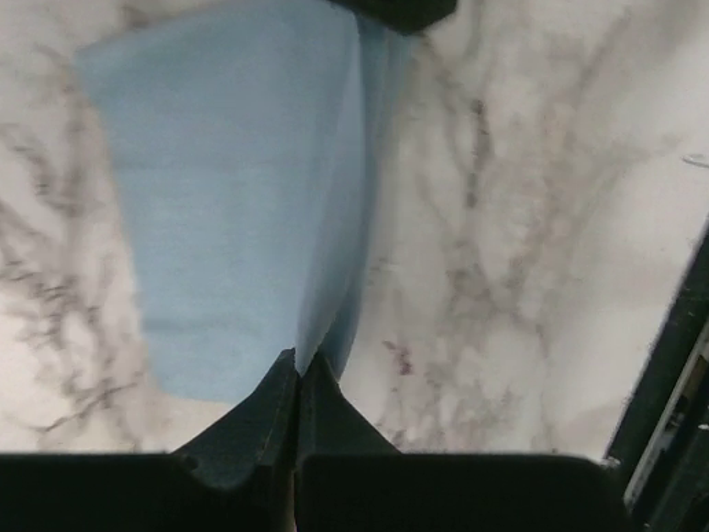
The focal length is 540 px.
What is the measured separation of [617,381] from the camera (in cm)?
17.7

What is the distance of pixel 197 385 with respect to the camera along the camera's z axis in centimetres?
19.4

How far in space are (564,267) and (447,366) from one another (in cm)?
4.9

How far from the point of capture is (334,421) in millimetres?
92

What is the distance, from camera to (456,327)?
0.18 metres

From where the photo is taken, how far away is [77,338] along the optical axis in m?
0.19

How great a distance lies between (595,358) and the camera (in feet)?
0.57

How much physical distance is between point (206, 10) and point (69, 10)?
0.04 meters

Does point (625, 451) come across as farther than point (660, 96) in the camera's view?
Yes

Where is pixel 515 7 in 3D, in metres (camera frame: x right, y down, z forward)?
(0.042, -0.067, 0.145)

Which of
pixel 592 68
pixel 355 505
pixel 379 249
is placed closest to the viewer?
pixel 355 505

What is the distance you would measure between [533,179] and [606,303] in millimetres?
46

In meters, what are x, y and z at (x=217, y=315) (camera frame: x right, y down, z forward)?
(-0.047, 0.017, 0.182)

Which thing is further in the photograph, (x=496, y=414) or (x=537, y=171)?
(x=496, y=414)

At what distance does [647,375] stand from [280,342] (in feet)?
0.40

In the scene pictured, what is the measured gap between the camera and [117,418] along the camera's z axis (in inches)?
7.98

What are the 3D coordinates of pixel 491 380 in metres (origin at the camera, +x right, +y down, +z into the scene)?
(0.046, 0.038, 0.181)

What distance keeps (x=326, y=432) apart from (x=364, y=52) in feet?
0.35

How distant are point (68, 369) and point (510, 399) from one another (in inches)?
6.40

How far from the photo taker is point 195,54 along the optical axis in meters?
0.15

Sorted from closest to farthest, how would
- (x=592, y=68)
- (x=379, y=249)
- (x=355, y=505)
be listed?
1. (x=355, y=505)
2. (x=592, y=68)
3. (x=379, y=249)

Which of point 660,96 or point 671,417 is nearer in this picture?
point 660,96

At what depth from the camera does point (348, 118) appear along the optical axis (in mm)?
156
